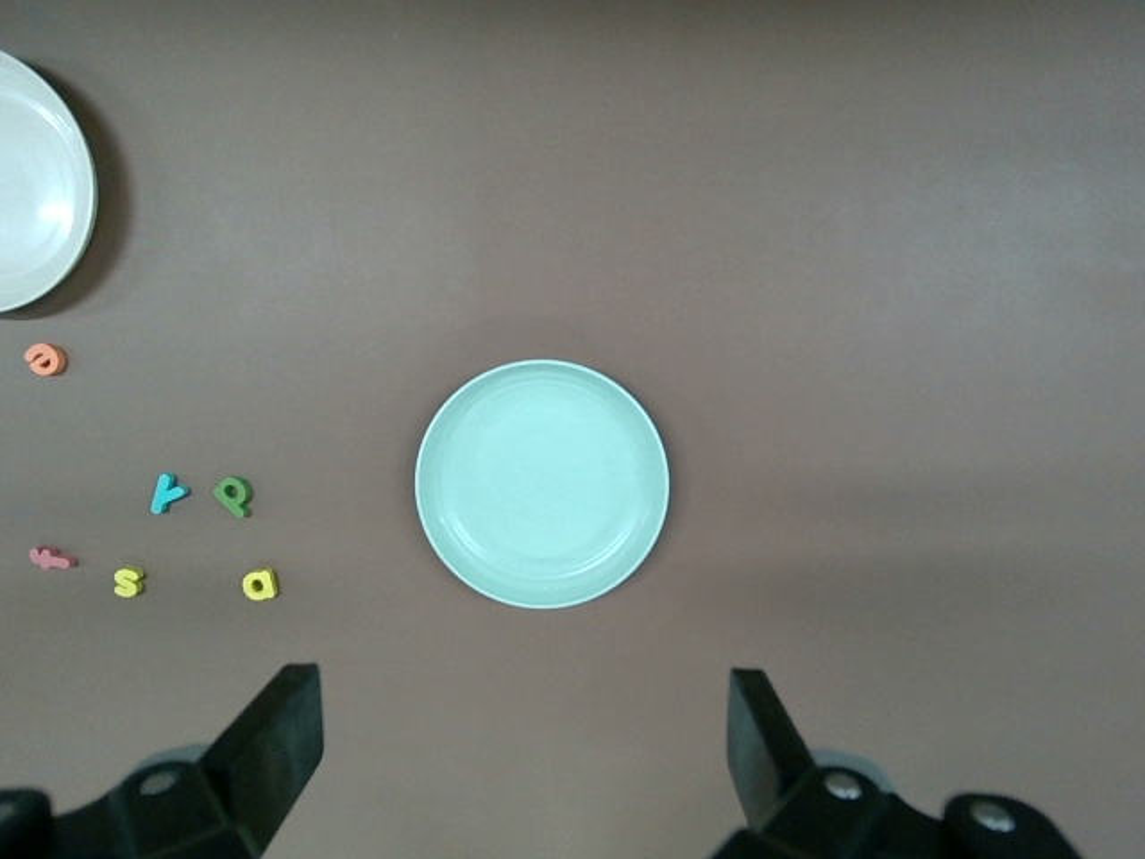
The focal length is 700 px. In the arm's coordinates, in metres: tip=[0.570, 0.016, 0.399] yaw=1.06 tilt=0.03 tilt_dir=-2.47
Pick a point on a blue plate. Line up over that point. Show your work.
Blue plate: pixel (542, 464)
Where the gripper would land: (572, 454)
Gap right in the picture ≈ -0.024 m
Gap up in the picture ≈ -0.008 m
Picture right, in the arm's axes = (cos(yaw), sin(yaw)) = (cos(1.06), sin(1.06)) = (0.489, 0.872)
Picture up, in the arm's axes = (-sin(yaw), cos(yaw)) = (-0.872, 0.489)
Move = gap right × picture right + gap up × picture up = -0.024 × (0.489, 0.872) + (-0.008) × (-0.872, 0.489) = (-0.005, -0.025) m
New position = tip + move = (0.570, 0.016) + (-0.005, -0.025) = (0.565, -0.009) m
Length of the move = √((-0.005)² + (-0.025)²) = 0.025 m
Lined up to begin with (within 0.02 m)? 0.025 ≥ 0.02, so no
